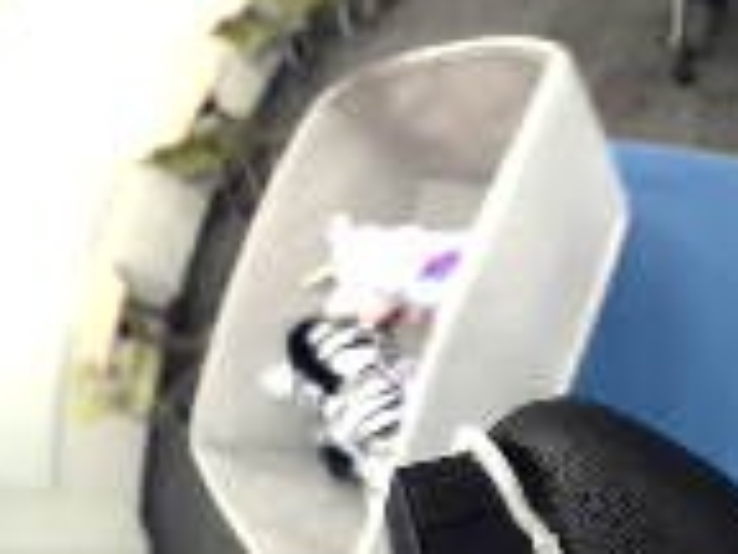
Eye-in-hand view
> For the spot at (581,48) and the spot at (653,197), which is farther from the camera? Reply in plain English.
Of the pair the spot at (581,48) and the spot at (653,197), the one farther out is the spot at (581,48).
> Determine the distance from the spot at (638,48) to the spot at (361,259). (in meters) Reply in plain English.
Measured in 3D, the distance from the spot at (638,48) to the spot at (361,259) is 1.431 m.
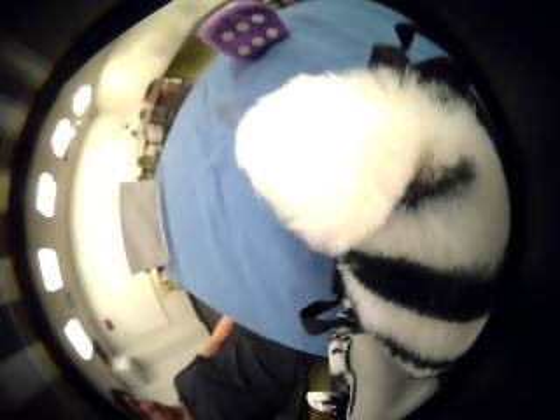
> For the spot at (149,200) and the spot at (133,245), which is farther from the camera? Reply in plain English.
Of the pair the spot at (149,200) and the spot at (133,245), the one farther out is the spot at (149,200).
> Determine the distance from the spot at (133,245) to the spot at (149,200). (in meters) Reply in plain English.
Measured in 3D, the distance from the spot at (133,245) to the spot at (149,200) is 0.174 m.
